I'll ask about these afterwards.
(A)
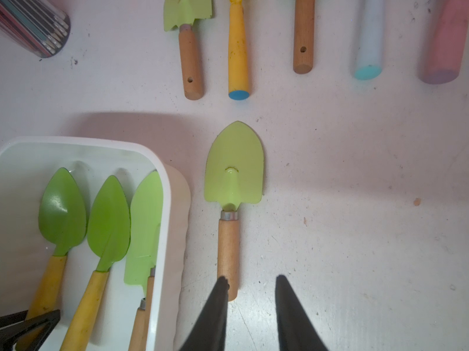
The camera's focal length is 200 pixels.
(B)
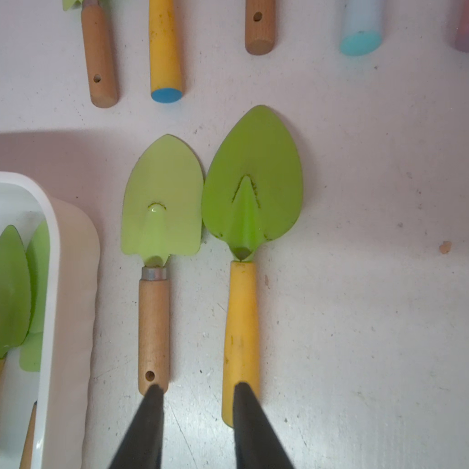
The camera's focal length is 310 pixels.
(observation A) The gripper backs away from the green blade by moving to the right.
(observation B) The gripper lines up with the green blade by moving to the left.
